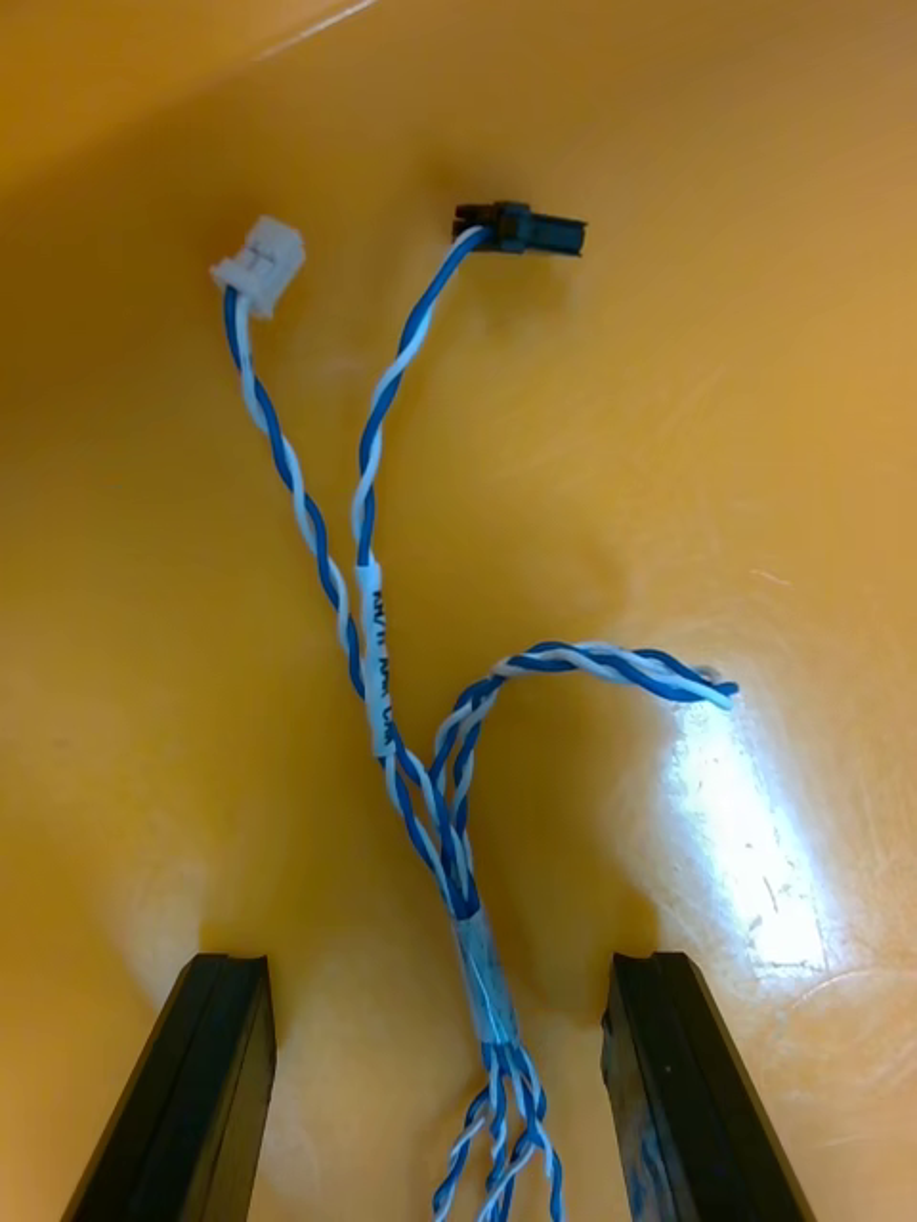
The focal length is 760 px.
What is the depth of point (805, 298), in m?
0.086
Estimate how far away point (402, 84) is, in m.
0.078
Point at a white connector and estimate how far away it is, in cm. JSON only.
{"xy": [268, 256], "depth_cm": 7.6}
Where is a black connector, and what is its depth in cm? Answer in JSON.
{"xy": [507, 226], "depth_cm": 7.4}
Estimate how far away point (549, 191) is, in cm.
8.2
